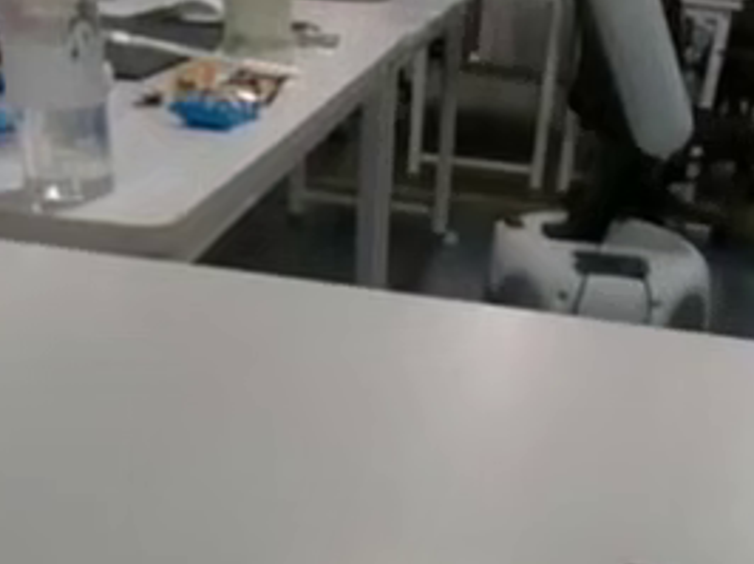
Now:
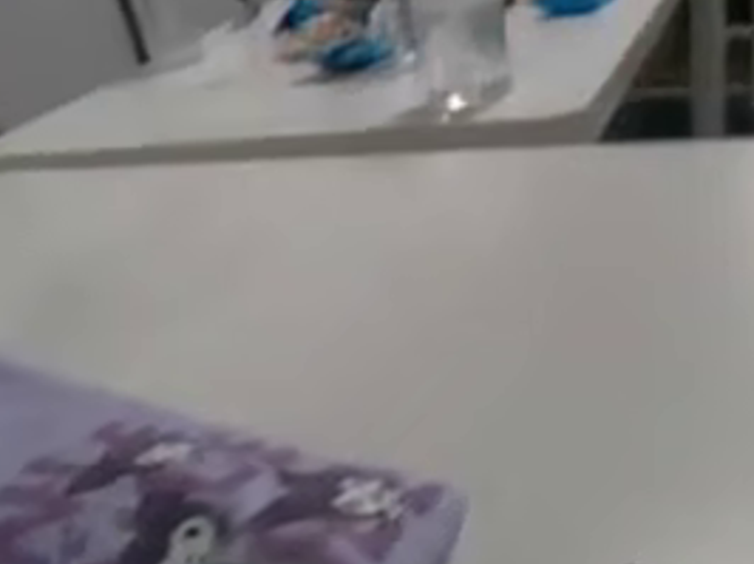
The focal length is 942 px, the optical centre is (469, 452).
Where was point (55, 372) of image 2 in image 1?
out of view
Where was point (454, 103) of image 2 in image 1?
[50, 194]
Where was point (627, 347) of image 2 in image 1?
[105, 460]
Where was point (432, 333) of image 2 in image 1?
out of view
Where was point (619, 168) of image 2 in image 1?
[177, 287]
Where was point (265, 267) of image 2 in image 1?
out of view
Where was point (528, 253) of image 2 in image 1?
[55, 357]
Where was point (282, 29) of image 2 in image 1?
out of view
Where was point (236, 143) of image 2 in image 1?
out of view
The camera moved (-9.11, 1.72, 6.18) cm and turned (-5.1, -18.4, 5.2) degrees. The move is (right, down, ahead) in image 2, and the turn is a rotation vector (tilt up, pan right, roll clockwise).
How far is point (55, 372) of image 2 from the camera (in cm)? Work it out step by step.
In image 1: out of view, so can't triangulate
Depth: about 47.2 cm
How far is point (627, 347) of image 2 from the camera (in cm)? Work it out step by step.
In image 1: (105, 460)
Lens distortion: small
Without the rotation = (105, 460) rotated by (5.1, 18.4, -5.2) degrees = (422, 395)
Disparity in x = 422 - 627 = -205 px
Pixels from centre = 422 - 469 = -47 px
Depth = (focal length * move right - pixels from centre * move ahead) / disparity = (942 * (-9.11) - (-47) * 6.18) / (-205) = (-8581.62 - (-290.46)) / (-205) = -8291.16 / (-205) = 40.4 cm
